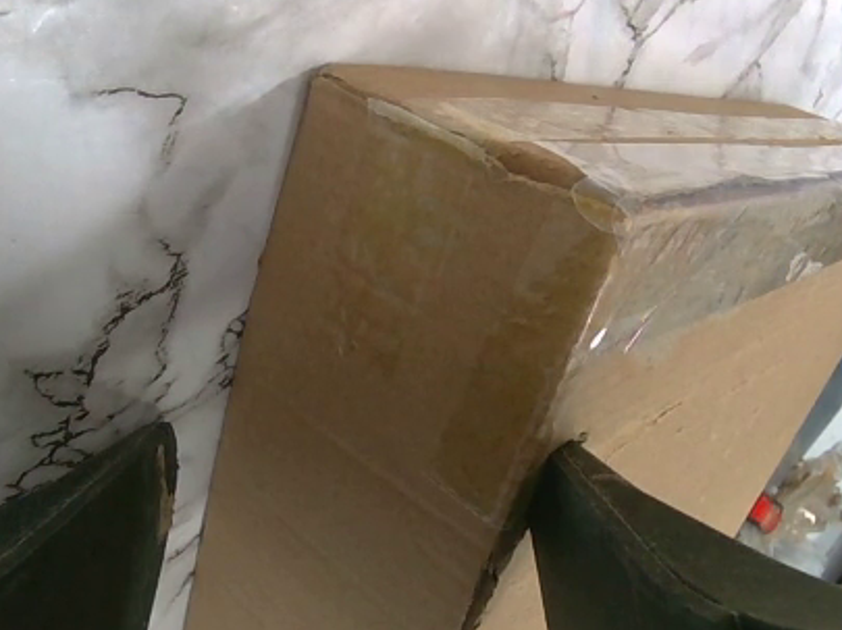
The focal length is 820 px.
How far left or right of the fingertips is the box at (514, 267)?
2.5 cm to the right
